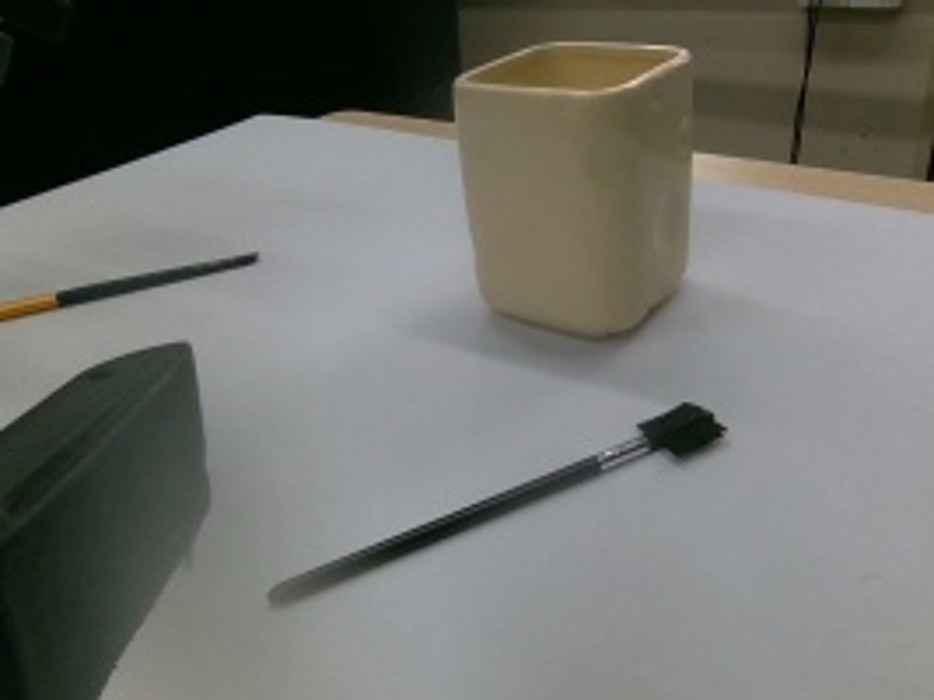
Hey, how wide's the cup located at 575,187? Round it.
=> Somewhere near 10 cm.
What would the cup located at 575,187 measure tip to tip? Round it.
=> Around 14 cm, longest side.
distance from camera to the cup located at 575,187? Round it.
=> Roughly 29 cm.
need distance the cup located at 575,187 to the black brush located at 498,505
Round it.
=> Roughly 12 cm.
